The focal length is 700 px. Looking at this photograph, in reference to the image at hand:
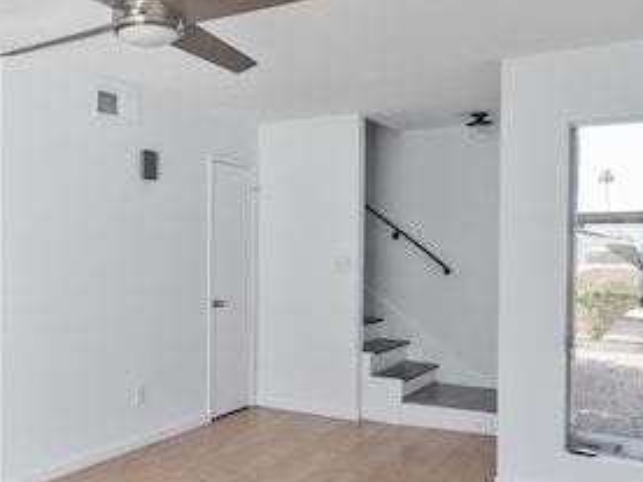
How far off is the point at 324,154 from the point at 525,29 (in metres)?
2.47

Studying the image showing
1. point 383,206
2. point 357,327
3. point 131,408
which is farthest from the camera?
point 383,206

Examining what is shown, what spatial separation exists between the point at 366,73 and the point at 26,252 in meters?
2.37

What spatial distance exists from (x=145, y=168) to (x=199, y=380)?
1.76 m

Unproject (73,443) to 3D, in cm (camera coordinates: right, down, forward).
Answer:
(-155, 128, 412)

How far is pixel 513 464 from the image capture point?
4.32 metres

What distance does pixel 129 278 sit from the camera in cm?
466

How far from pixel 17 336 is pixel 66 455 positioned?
87cm

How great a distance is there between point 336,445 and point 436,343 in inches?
80.5

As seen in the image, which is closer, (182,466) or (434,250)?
(182,466)

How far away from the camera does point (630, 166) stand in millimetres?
4233

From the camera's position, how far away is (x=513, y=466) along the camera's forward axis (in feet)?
14.2

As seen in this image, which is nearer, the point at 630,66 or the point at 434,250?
the point at 630,66

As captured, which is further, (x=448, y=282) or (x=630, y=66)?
(x=448, y=282)

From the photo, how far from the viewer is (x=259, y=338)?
6.23 meters

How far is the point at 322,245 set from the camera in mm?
6045

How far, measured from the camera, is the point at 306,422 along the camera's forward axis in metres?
5.70

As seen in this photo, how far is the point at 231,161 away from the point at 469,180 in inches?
87.8

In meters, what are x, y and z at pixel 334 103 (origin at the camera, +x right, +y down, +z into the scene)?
(0.06, -1.04, 5.48)

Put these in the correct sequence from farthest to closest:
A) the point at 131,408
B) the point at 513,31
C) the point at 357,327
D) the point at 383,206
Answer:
1. the point at 383,206
2. the point at 357,327
3. the point at 131,408
4. the point at 513,31

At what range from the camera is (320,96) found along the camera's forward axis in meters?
5.21

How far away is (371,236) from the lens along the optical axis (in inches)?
281

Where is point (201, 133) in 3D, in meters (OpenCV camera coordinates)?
(-0.96, -0.84, 5.47)
